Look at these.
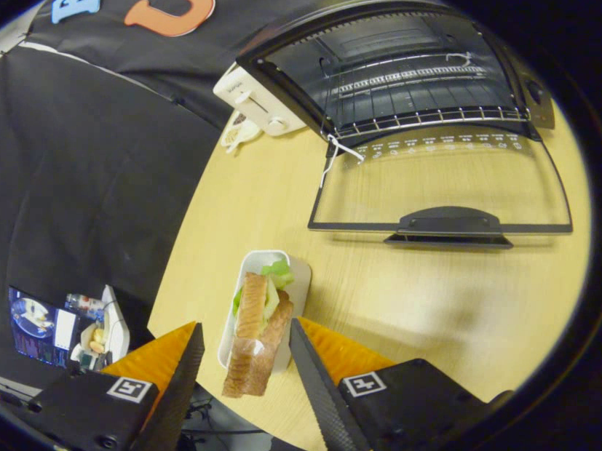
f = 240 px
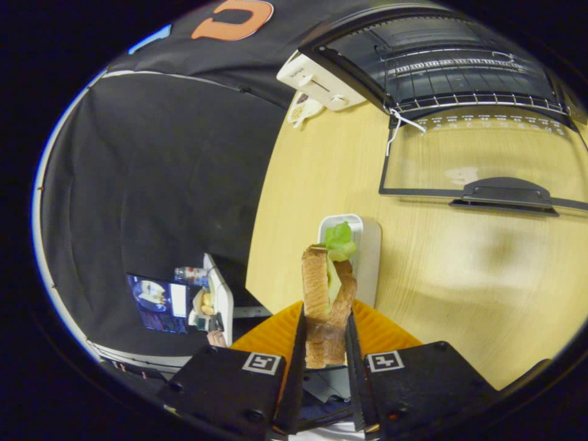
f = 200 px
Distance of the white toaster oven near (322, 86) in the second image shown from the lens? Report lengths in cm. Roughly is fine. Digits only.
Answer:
28
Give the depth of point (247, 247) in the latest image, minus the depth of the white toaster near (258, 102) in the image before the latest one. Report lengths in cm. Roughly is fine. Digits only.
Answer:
92
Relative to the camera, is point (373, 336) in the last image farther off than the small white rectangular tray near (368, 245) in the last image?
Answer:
No
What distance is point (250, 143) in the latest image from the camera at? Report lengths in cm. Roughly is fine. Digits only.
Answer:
96
